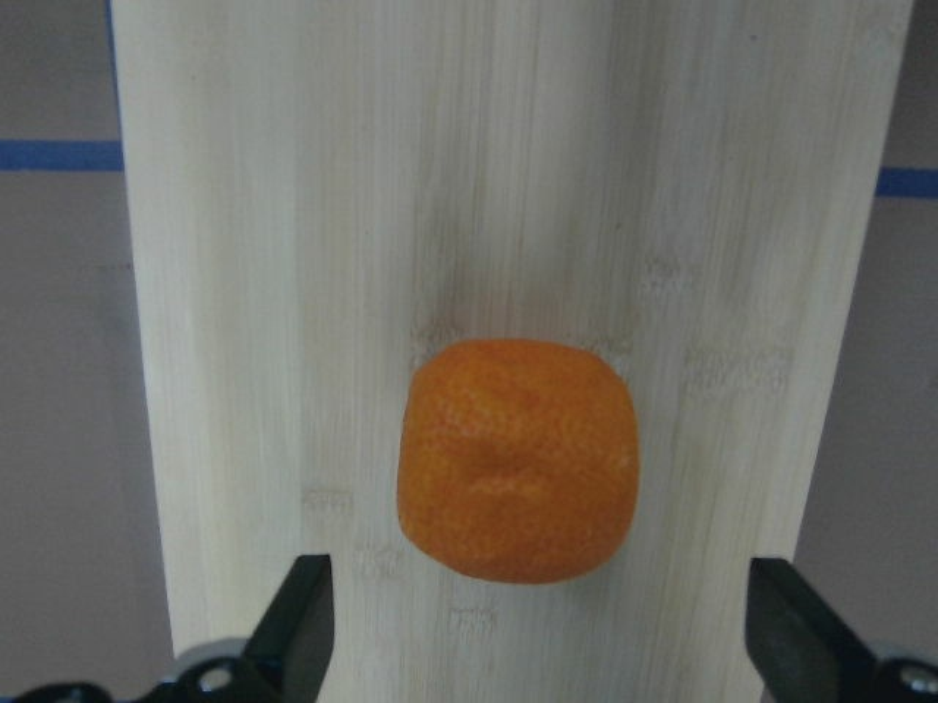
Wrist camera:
the orange width: 7 cm.
the orange depth value: 18 cm.
